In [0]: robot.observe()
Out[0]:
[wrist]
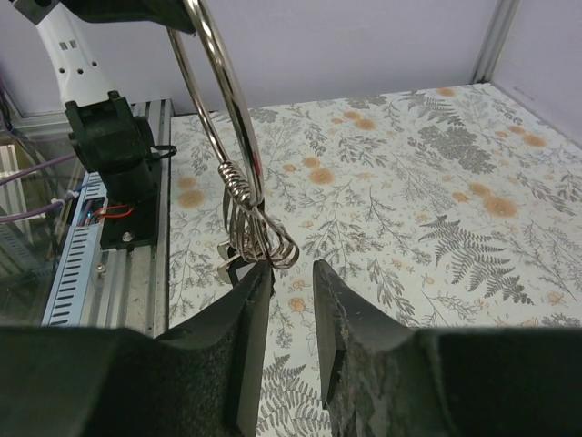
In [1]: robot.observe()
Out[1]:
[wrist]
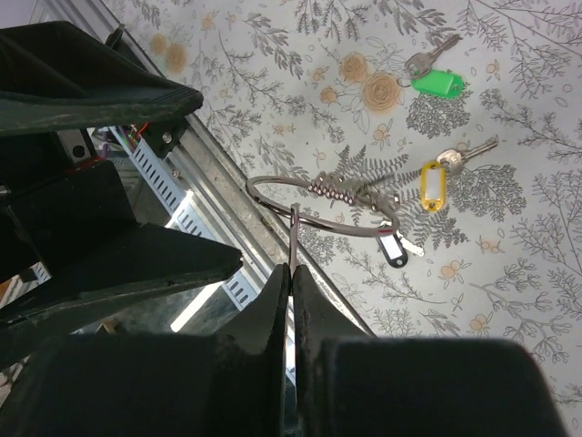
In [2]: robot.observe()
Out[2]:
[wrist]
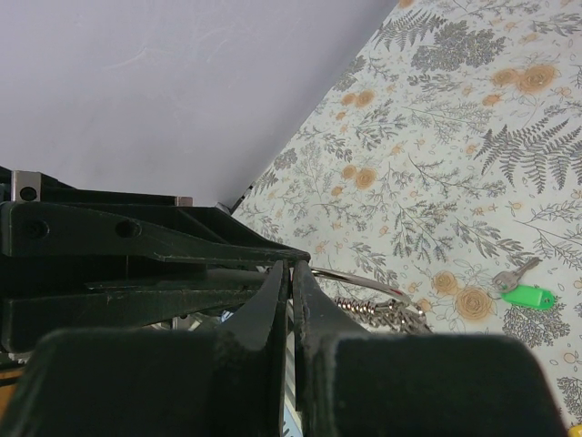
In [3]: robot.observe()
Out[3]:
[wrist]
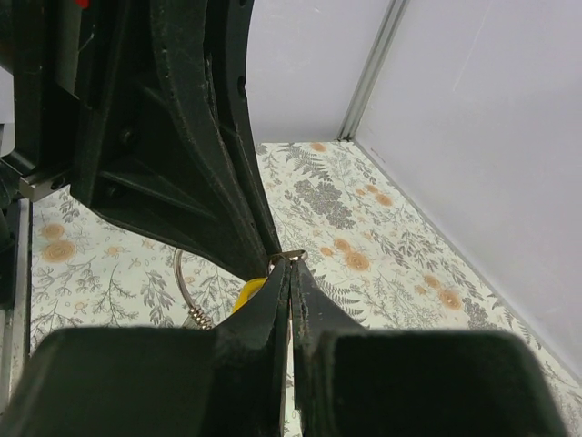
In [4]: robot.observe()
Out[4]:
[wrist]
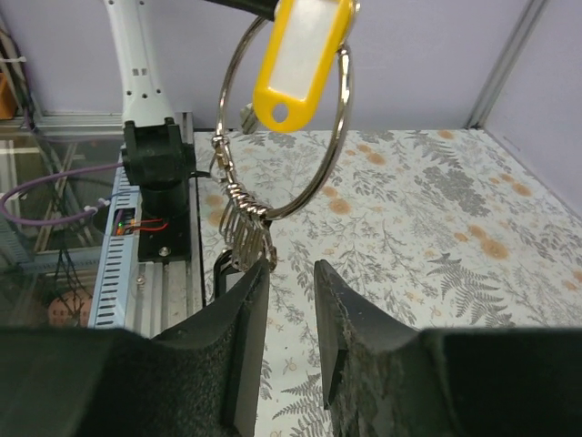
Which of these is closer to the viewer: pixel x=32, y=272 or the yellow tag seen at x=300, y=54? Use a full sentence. Between the yellow tag seen at x=300, y=54 and pixel x=32, y=272, the nearer to the camera turns out to be the yellow tag seen at x=300, y=54.
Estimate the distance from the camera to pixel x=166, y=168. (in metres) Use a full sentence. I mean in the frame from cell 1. The camera is separated from pixel x=166, y=168 by 0.510 m.
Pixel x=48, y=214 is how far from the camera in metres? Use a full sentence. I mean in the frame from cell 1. In camera coordinates, pixel x=48, y=214 has a depth of 0.159 m.
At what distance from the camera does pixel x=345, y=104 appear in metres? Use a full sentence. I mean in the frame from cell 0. Along the camera's viewing axis, pixel x=345, y=104 is 0.725 m out.
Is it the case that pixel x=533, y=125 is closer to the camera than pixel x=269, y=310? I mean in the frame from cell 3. no
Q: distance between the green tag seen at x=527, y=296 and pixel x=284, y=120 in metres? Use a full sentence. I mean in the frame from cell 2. The segment joining the green tag seen at x=527, y=296 and pixel x=284, y=120 has a length of 0.606 m.
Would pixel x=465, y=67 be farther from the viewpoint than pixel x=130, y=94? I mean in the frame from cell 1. yes
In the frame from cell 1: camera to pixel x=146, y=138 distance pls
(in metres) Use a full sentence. The depth of pixel x=146, y=138 is 0.512 m.
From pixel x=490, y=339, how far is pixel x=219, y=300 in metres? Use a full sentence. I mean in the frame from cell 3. From pixel x=490, y=339 to pixel x=219, y=300 it is 0.478 m.
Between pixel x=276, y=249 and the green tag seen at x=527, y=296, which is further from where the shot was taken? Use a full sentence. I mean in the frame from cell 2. In terms of distance to the camera, between the green tag seen at x=527, y=296 and pixel x=276, y=249 the larger belongs to the green tag seen at x=527, y=296.
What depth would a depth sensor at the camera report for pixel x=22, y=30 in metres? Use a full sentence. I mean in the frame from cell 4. The scene depth at pixel x=22, y=30 is 0.599 m.
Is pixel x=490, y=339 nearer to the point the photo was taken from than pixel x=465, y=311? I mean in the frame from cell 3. yes
